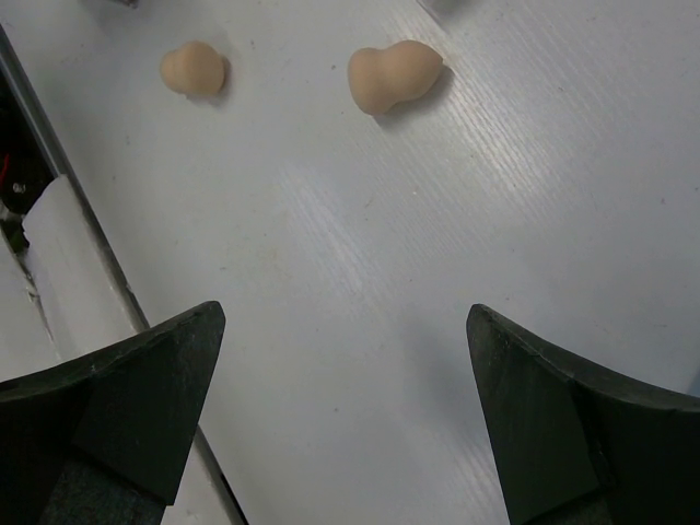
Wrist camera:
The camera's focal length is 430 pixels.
(1) Would point 142,35 be farther from the viewpoint than point 503,358? Reply YES or NO.
Solution: YES
(2) How much further from the lens than point 588,400 is point 118,242, in centimetres? Number only.
Solution: 34.0
(3) point 185,151 further from lens than point 293,120
Reply YES or NO.
Solution: YES
(4) Is the separation between point 423,295 and the camera under 14 centimetres? Reply YES or NO.
Solution: NO
(5) Determine the distance from point 588,400 to point 503,358. Report lengths in centimetres. Number only.
Solution: 4.1
